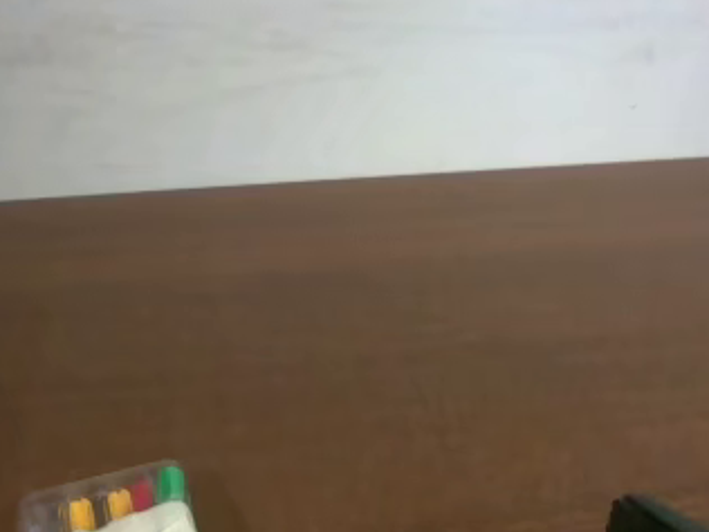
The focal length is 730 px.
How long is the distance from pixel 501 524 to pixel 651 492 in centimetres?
7.3

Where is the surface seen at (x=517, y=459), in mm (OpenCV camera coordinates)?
(75, 91, 353)

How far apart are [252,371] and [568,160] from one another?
15.99 inches

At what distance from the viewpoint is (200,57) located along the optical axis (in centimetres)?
56.9

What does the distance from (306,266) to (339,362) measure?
4.39 inches

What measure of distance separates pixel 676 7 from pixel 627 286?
0.281 meters

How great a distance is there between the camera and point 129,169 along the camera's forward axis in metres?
0.597

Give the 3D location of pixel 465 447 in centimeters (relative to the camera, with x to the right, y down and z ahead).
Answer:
(5.2, 8.7, 35.7)

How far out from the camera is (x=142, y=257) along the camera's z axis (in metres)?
0.510

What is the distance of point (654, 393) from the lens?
15.83 inches

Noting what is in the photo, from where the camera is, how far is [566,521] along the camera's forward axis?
321mm

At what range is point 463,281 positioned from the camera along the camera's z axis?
495 millimetres

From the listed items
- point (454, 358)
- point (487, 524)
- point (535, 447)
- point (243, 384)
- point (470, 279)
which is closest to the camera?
point (487, 524)

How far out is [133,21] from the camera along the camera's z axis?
0.545m

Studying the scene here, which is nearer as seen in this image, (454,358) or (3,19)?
(454,358)

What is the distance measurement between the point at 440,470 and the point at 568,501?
0.056 metres

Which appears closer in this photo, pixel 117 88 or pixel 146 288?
pixel 146 288

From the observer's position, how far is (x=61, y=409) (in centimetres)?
36.3

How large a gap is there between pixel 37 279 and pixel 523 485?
336 mm

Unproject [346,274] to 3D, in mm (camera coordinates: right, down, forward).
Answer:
(-7, 6, 498)

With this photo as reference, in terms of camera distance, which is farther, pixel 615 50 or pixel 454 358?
pixel 615 50

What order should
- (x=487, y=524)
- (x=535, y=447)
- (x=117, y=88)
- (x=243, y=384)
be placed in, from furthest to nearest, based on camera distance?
1. (x=117, y=88)
2. (x=243, y=384)
3. (x=535, y=447)
4. (x=487, y=524)

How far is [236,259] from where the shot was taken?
0.511 meters
